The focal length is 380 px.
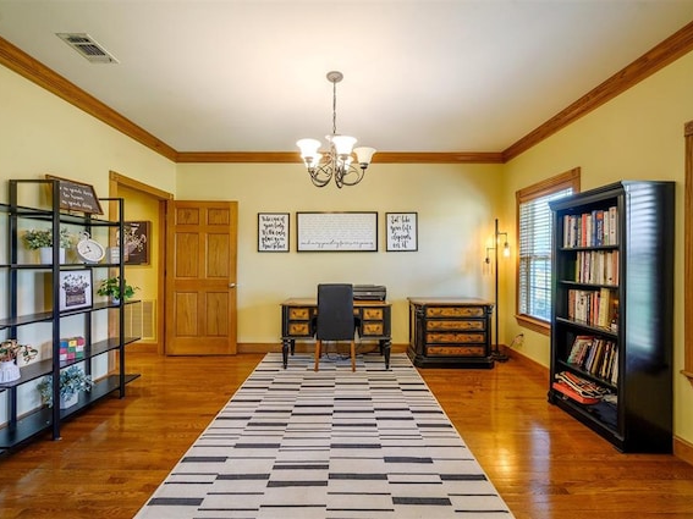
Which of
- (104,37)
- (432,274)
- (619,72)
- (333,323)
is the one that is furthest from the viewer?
(432,274)

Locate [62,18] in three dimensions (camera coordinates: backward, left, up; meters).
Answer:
(-2.15, 1.63, 1.38)

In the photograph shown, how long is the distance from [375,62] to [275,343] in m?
3.52

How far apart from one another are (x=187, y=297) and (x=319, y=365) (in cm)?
188

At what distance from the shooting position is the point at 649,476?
2115mm

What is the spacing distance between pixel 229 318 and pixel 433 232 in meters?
2.81

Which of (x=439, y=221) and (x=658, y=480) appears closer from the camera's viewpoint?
(x=658, y=480)

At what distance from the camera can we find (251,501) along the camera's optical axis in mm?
1876

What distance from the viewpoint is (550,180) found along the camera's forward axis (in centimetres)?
380

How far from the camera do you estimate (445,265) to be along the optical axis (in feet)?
15.9

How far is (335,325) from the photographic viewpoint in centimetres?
399

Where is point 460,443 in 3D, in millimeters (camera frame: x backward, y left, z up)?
(-2469, -744, -1209)

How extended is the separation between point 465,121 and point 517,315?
2.34 m

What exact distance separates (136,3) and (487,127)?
3.21m

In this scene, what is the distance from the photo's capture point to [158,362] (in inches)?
174

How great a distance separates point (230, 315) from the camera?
4.71 metres

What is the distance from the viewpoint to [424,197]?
486 centimetres

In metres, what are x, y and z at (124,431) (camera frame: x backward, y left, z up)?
(-2.63, 1.56, -1.21)

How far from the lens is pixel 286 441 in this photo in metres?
2.50

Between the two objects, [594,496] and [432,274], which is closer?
[594,496]

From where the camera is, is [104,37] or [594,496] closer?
[594,496]

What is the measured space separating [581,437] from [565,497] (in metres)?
0.81

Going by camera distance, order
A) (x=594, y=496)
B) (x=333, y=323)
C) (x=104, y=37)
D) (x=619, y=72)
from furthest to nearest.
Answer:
(x=333, y=323) > (x=619, y=72) > (x=104, y=37) > (x=594, y=496)
